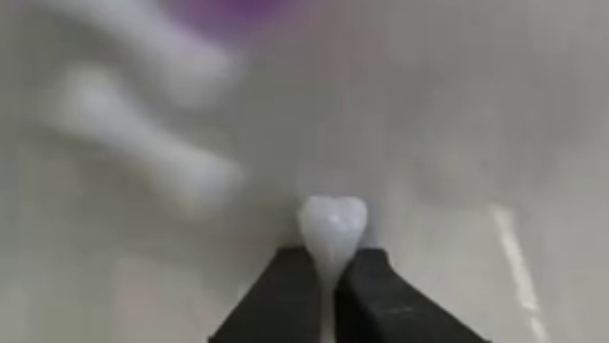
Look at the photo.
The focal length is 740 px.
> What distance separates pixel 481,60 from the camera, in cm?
10.2 centimeters
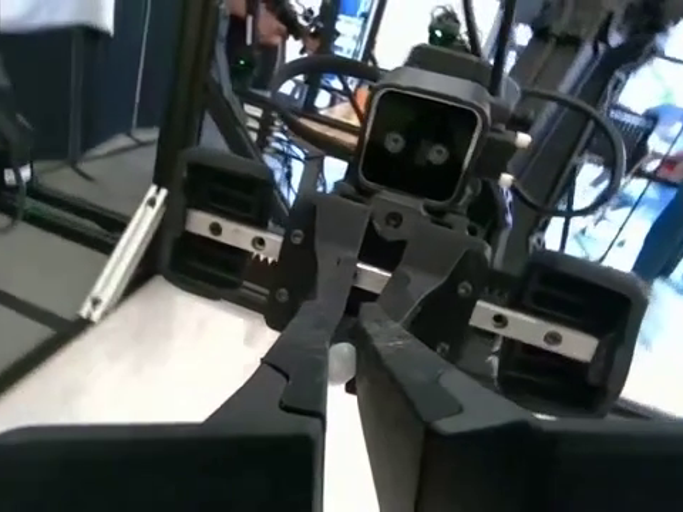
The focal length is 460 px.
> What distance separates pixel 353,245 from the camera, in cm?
16.4 centimeters
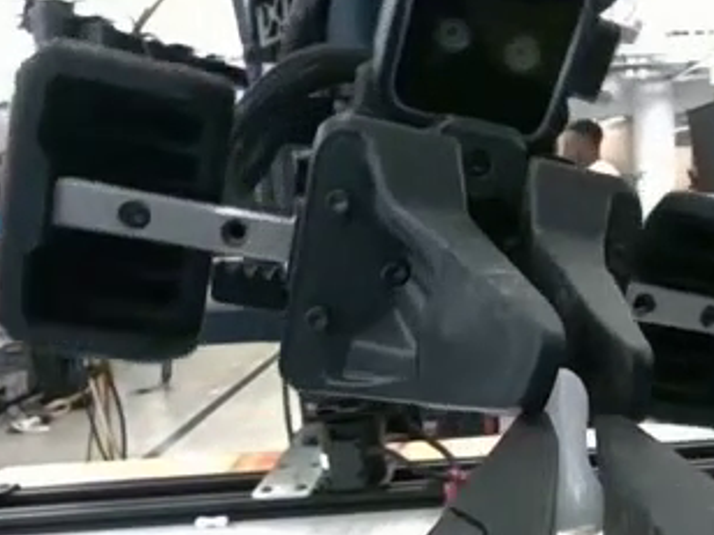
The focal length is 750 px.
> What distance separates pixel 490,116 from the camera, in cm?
19.5 centimeters
